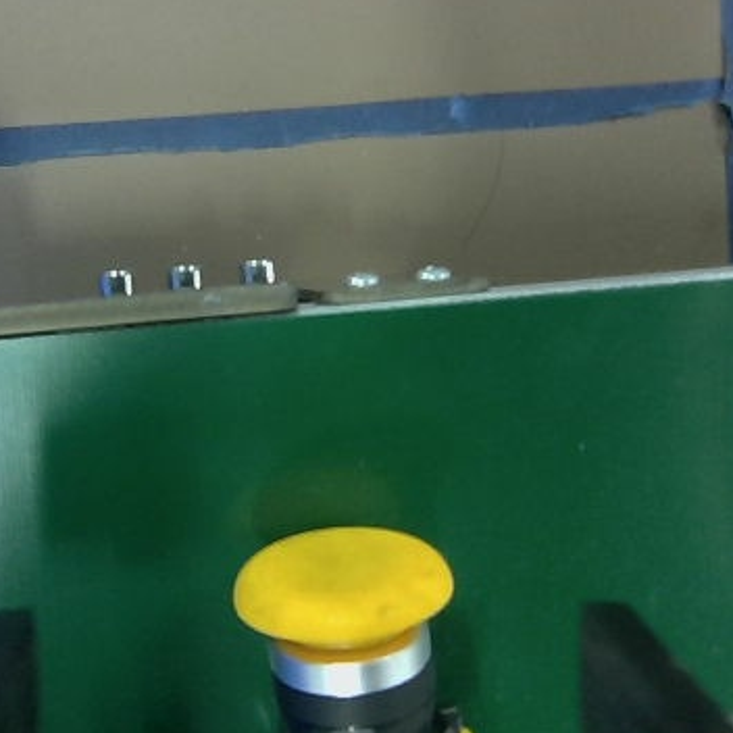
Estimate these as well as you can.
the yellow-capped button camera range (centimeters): 17.7
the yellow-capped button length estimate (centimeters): 4.1
